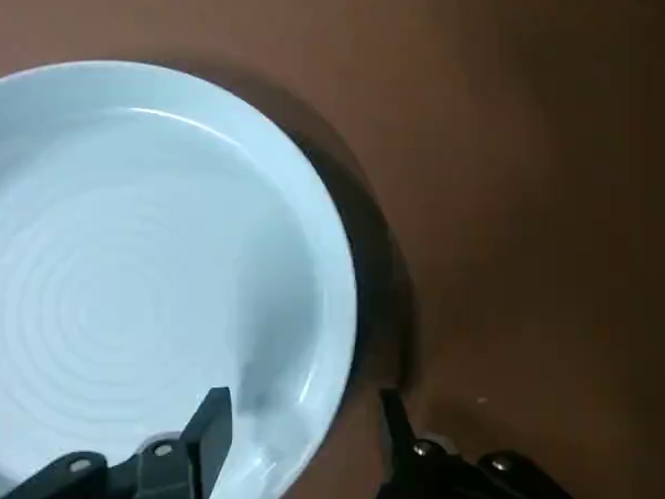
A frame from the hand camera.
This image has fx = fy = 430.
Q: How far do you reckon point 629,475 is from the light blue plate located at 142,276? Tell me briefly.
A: About 20cm apart.
